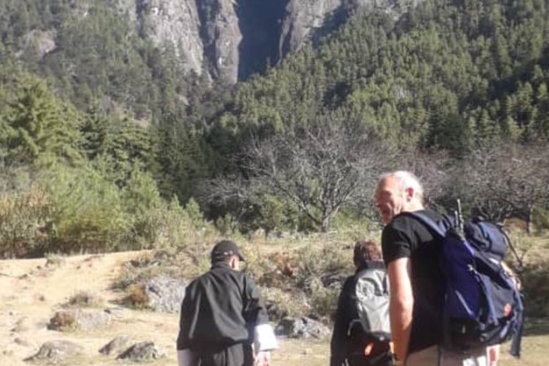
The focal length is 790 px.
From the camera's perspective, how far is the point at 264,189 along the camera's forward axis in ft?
96.8

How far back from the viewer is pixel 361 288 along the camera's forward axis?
4.24 metres

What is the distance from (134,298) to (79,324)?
168 centimetres

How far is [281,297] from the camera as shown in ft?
43.8

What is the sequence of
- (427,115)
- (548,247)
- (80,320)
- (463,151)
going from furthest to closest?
(427,115) → (463,151) → (548,247) → (80,320)

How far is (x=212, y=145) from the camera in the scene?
182ft

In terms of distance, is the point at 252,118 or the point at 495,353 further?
the point at 252,118

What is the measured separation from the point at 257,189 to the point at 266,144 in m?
1.76

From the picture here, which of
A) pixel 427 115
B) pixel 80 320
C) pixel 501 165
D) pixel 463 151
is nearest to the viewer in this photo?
pixel 80 320

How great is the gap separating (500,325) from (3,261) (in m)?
14.9

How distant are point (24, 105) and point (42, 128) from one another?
1.51 m

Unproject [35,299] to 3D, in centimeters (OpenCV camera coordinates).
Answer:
(-430, 209, 1411)

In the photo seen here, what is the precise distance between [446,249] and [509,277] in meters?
0.26

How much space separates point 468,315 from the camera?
2.79 m

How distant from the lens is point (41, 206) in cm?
1847

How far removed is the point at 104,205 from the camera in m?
19.0

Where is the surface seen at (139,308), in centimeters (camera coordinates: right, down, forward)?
(-236, 220, 1374)

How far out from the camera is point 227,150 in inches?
2137

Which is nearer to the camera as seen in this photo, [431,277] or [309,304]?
[431,277]

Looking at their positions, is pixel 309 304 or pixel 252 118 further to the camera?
pixel 252 118

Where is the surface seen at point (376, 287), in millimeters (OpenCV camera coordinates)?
(548, 564, 4233)

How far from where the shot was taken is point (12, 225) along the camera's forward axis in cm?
1806

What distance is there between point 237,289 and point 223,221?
19.5m
